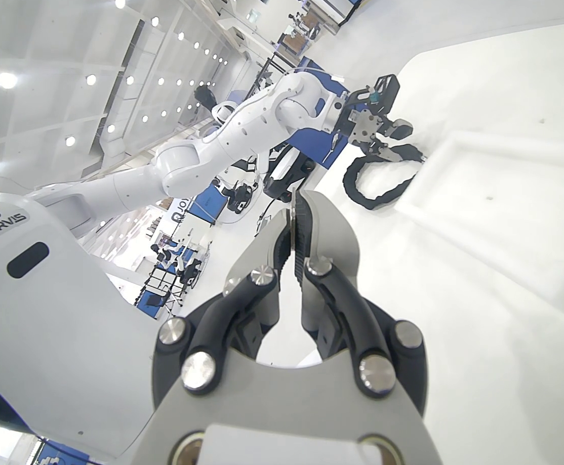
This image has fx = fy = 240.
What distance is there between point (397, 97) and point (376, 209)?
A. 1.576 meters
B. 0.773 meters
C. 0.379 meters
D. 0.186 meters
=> C.
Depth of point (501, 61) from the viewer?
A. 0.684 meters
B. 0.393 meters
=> B.
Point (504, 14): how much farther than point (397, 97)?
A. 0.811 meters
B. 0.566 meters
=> B.
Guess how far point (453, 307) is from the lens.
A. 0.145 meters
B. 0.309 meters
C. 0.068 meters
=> B.
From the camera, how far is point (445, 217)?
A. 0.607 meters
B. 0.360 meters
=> B.
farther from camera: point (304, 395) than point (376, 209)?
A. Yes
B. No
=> B.
